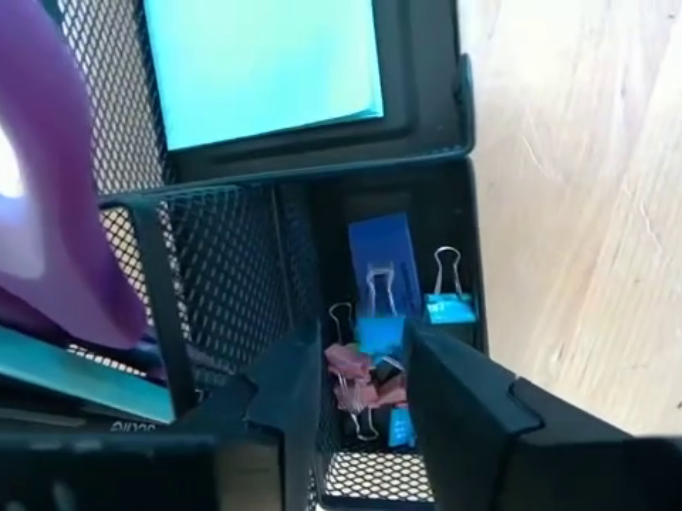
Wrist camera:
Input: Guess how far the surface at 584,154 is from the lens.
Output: 15.1 cm
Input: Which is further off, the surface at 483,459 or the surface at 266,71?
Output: the surface at 266,71
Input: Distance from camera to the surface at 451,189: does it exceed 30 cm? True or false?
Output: false
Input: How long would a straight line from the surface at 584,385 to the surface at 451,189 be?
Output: 8.3 cm
